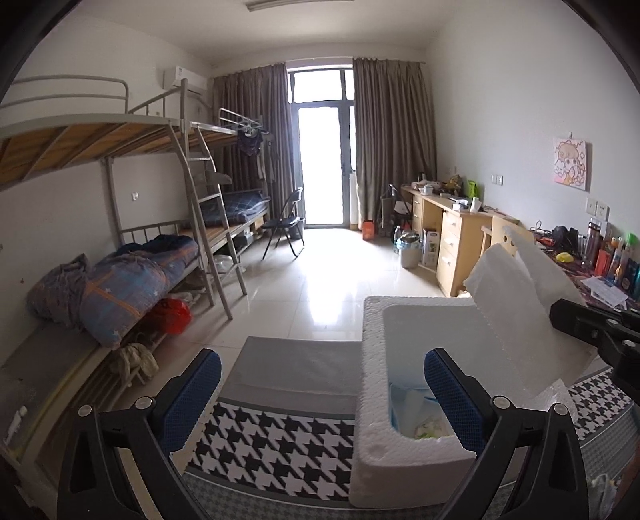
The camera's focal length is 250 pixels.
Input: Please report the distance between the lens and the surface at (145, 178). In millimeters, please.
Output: Somewhere near 1990 millimeters.
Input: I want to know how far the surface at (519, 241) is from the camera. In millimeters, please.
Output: Estimated at 132 millimeters.
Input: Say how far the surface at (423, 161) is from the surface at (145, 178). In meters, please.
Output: 3.608 meters
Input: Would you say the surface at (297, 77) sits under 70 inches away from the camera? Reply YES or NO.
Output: NO.
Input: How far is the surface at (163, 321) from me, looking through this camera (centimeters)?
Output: I'd estimate 139.9 centimeters.
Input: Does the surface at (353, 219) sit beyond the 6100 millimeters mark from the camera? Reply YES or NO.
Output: NO.
